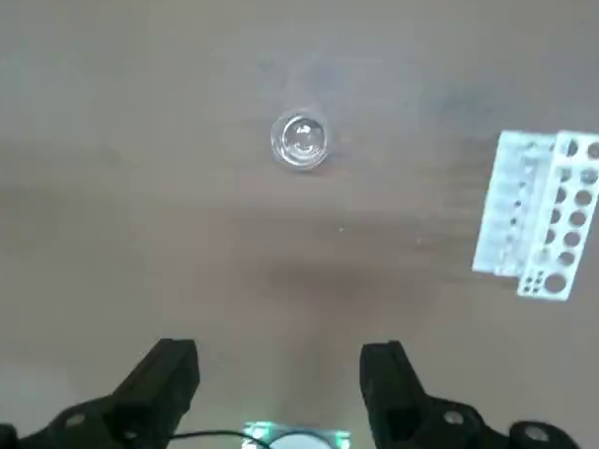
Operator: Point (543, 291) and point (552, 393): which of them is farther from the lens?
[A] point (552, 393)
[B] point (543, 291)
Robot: A
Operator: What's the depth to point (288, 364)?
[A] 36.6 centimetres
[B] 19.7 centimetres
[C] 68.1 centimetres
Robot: C
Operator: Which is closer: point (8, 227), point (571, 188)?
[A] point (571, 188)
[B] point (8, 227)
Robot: A
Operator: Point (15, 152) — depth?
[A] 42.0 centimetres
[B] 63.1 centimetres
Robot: B
